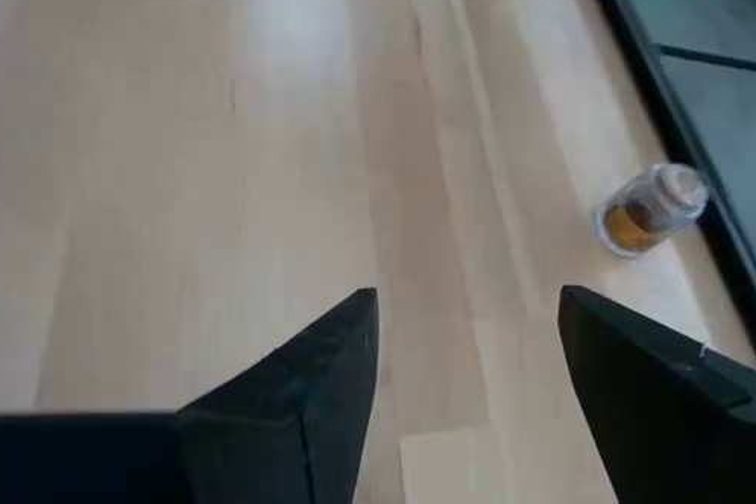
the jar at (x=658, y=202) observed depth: 11.2 inches
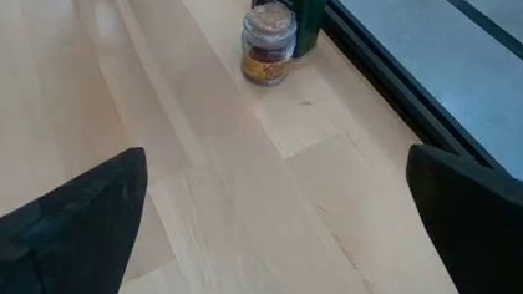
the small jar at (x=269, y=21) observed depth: 11.5 inches
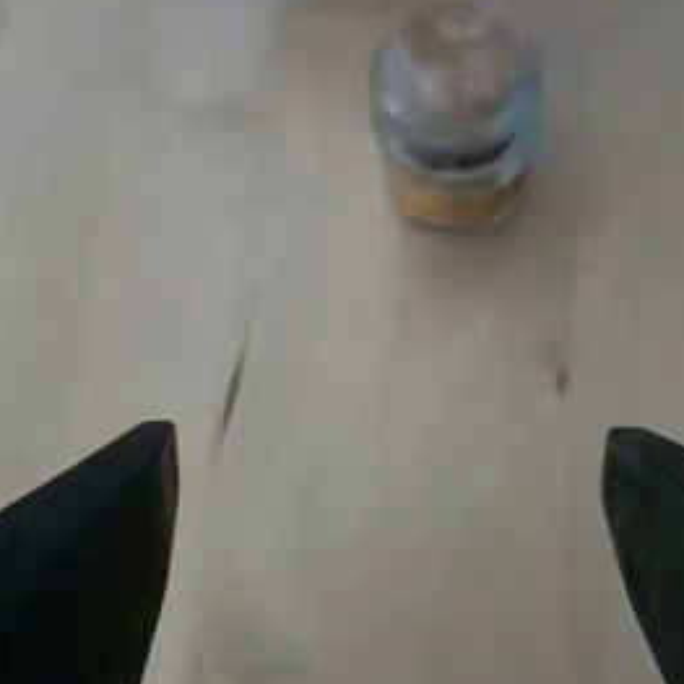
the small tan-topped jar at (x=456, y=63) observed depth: 7.4 inches
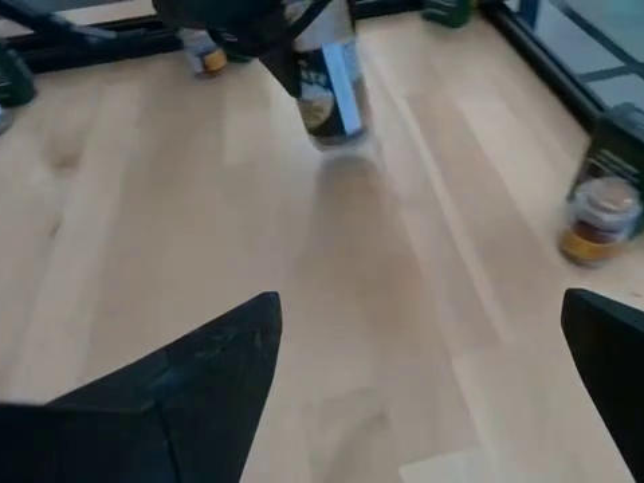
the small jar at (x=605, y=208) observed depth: 10.8 inches
